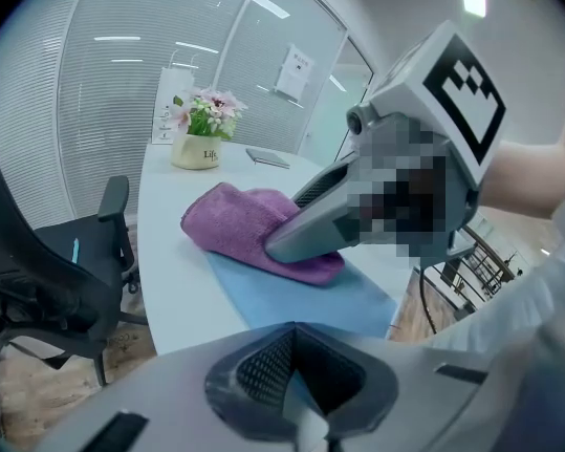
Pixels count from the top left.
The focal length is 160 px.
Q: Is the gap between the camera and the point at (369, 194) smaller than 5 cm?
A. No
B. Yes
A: A.
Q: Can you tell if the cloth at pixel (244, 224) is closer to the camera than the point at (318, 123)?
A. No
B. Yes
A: B.
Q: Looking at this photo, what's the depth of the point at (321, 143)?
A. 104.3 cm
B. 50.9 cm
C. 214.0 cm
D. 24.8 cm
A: C.
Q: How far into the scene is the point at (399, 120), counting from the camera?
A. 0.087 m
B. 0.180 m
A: A.
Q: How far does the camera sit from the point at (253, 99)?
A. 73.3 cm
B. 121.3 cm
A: B.
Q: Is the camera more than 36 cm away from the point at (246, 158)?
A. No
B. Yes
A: B.
